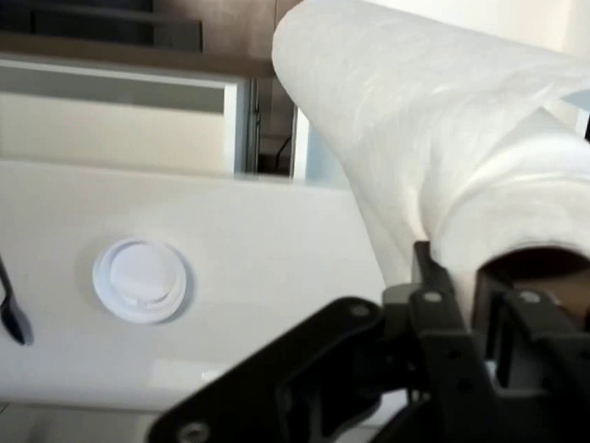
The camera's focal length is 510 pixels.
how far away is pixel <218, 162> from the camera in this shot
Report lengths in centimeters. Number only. 66.2
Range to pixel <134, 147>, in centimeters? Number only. 66.9
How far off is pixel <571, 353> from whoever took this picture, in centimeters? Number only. 9.2
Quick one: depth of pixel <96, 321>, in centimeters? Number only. 57.3
